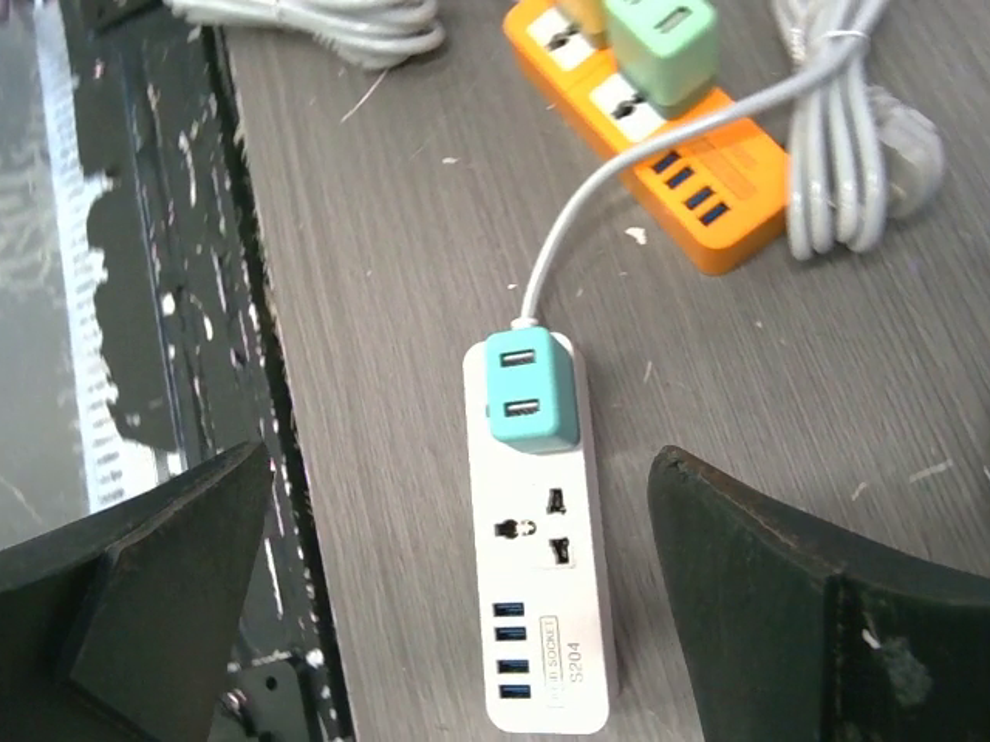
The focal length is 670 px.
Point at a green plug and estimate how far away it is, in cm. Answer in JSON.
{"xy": [664, 34], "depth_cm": 24.2}
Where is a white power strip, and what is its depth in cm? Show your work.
Pixel: (540, 571)
Edges: (476, 540), (601, 532)
Span in the image = √((601 - 476)² + (540 - 532)²) = 125 px
Physical span ≈ 5.1 cm
Distance = focal length · physical span / span in the image = 670 · 5.1 / 125 = 27.3 cm
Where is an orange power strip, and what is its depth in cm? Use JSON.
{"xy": [709, 186], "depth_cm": 27.4}
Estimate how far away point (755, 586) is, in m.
0.095
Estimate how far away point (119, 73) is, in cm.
43.1
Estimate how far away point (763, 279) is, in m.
0.289
